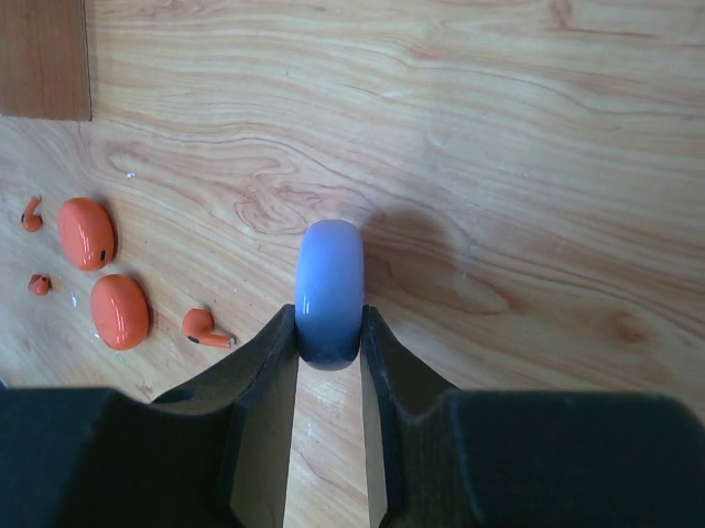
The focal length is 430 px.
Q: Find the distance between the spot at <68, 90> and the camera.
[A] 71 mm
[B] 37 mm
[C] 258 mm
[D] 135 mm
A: [C] 258 mm
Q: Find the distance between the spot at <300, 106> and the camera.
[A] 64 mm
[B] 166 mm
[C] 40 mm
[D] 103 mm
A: [B] 166 mm
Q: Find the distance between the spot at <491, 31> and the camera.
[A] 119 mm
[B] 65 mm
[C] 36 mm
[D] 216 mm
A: [A] 119 mm
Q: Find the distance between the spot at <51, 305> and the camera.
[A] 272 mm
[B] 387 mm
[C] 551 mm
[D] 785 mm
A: [B] 387 mm
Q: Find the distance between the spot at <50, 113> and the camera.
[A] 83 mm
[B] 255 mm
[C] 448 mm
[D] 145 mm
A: [B] 255 mm
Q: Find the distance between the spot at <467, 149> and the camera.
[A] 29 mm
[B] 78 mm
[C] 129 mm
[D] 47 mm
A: [C] 129 mm
